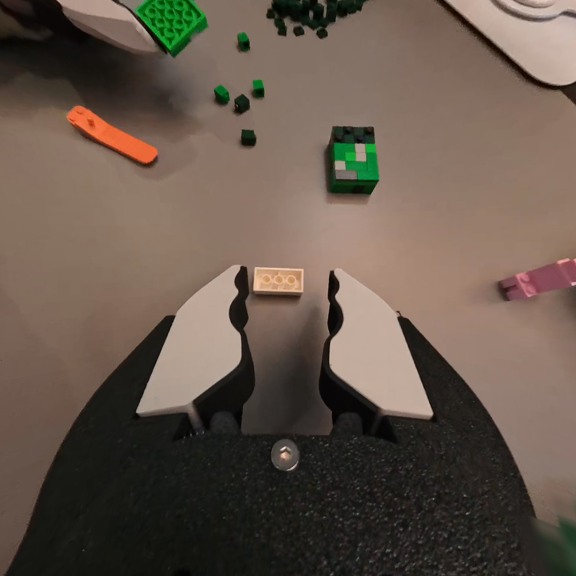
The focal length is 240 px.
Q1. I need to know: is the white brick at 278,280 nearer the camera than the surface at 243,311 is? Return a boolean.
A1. false

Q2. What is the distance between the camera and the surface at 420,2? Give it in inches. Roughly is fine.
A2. about 10 inches

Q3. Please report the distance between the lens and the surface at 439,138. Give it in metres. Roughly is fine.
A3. about 0.21 metres

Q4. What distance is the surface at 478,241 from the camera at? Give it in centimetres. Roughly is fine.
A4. about 18 centimetres

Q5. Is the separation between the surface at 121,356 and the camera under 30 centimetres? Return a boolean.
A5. true

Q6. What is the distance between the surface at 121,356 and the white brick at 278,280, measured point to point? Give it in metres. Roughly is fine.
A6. about 0.11 metres

